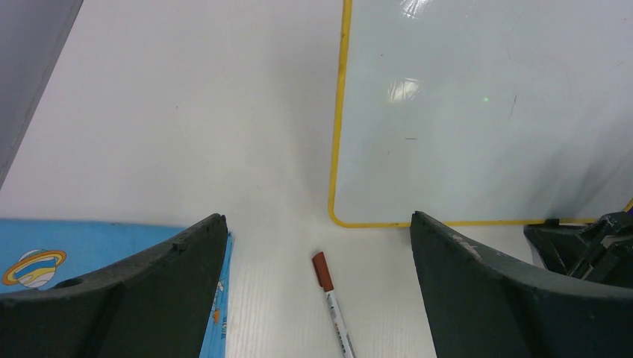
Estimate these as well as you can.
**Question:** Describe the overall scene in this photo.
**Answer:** A wrist or gripper camera looks down on a pale surface, with dark gripper fingers reaching in from the bottom edge. A whiteboard with a yellowish frame lies at the upper right, and a slim white and reddish-brown pen-like item lies near the bottom centre. A blue item with a cartoon planet on it is at the lower left, and something black is at the right edge.

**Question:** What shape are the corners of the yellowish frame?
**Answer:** The visible lower-left corner of the frame is rounded.

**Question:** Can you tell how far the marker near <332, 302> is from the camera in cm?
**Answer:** 33.9 cm, roughly.

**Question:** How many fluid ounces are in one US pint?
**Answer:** 16 fluid ounces

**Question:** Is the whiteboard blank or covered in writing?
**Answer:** The whiteboard is essentially blank, with only a few tiny marks on it.

